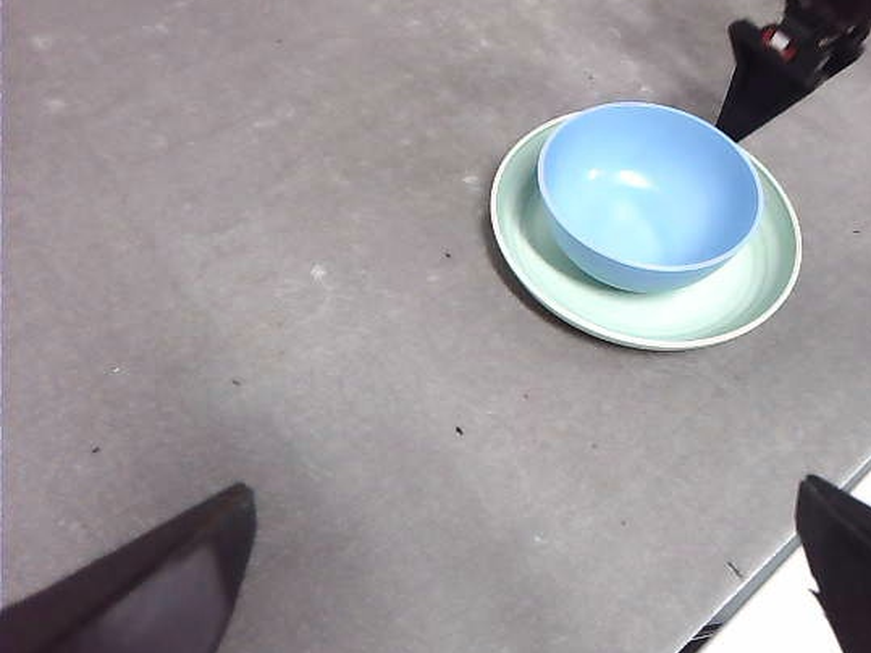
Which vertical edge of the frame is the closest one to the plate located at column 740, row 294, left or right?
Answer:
right
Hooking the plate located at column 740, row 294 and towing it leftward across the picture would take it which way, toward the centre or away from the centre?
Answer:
toward the centre
